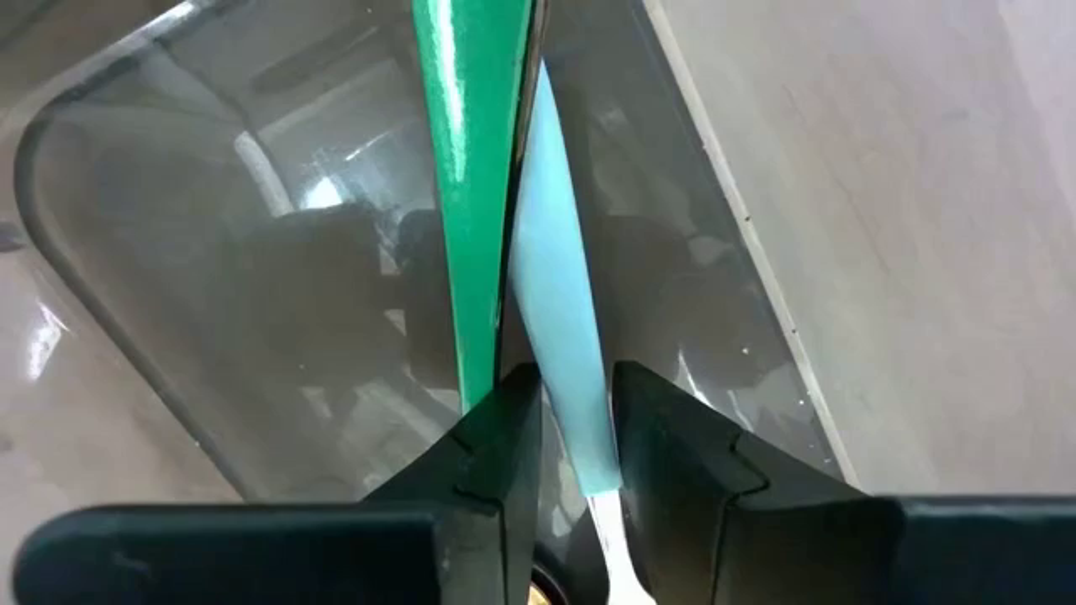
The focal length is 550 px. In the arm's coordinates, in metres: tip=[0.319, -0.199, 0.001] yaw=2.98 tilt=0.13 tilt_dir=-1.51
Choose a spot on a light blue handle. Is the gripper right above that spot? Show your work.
Light blue handle: at (552, 320)
Going straight down, the gripper lands at: (589, 393)
Error right in the image ≈ -0.007 m
Error up in the image ≈ 0.019 m
Image right, in the arm's axes = (cos(yaw), sin(yaw)) = (cos(2.98), sin(2.98)) = (-0.987, 0.161)
Image up, in the arm's axes = (-sin(yaw), cos(yaw)) = (-0.161, -0.987)
Move = error right × image right + error up × image up = -0.007 × (-0.987, 0.161) + 0.019 × (-0.161, -0.987) = (0.004, -0.020) m
New position = tip + move = (0.319, -0.199) + (0.004, -0.020) = (0.323, -0.219) m
Distance to move = √(0.004² + (-0.020)²) = 0.02040 m
Lined up (within 0.02 m)? 0.02040 ≥ 0.02, so no
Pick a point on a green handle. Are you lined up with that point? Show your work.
Green handle: at (468, 185)
Going straight down, the gripper lands at: (589, 393)
Error right in the image ≈ -0.019 m
Error up in the image ≈ 0.041 m
Image right, in the arm's axes = (cos(yaw), sin(yaw)) = (cos(2.98), sin(2.98)) = (-0.987, 0.161)
Image up, in the arm's axes = (-sin(yaw), cos(yaw)) = (-0.161, -0.987)
Move = error right × image right + error up × image up = -0.019 × (-0.987, 0.161) + 0.041 × (-0.161, -0.987) = (0.012, -0.044) m
New position = tip + move = (0.319, -0.199) + (0.012, -0.044) = (0.331, -0.243) m
Distance to move = √(0.012² + (-0.044)²) = 0.046 m
Lined up (within 0.02 m)? 0.046 ≥ 0.02, so no
